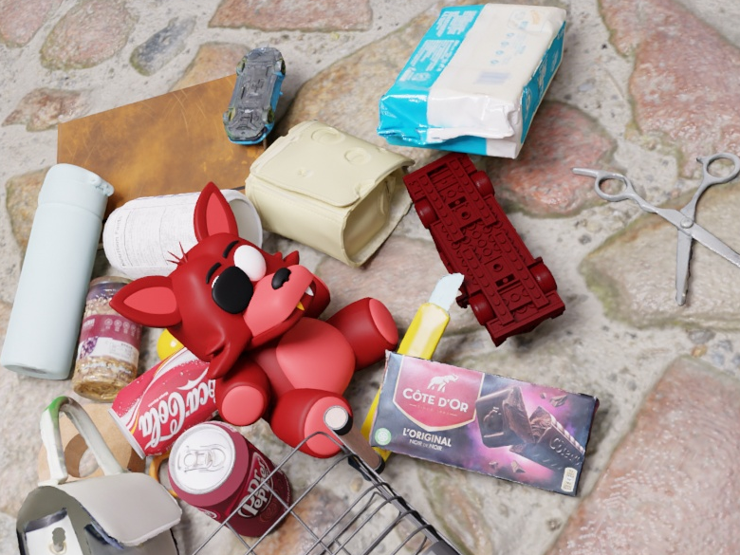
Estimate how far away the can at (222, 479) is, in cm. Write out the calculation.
Endpoints: (177, 438), (279, 520)
Physical size ~ 10.0 cm
Apparent size = sqrt((279 - 177)**2 + (520 - 438)**2) = 131 px
Focal length ~ 870 px
Depth = focal length * physical size / apparent size = 870 * 10.0 / 131 = 66.4 cm
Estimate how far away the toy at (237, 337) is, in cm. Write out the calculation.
Endpoints: (115, 310), (389, 310)
Physical size ~ 21.2 cm
Apparent size = 389 - 115 = 274 px
Depth = focal length * physical size / apparent size = 870 * 21.2 / 274 = 67.3 cm
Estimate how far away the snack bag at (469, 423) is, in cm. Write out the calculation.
Endpoints: (377, 401), (586, 446)
Physical size ~ 15.7 cm
Apparent size = sqrt((586 - 377)**2 + (446 - 401)**2) = 214 px
Depth = focal length * physical size / apparent size = 870 * 15.7 / 214 = 63.8 cm
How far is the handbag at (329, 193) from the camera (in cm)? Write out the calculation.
Endpoints: (256, 159), (399, 221)
Physical size ~ 13.9 cm
Apparent size = sqrt((399 - 256)**2 + (221 - 159)**2) = 156 px
Depth = focal length * physical size / apparent size = 870 * 13.9 / 156 = 77.5 cm
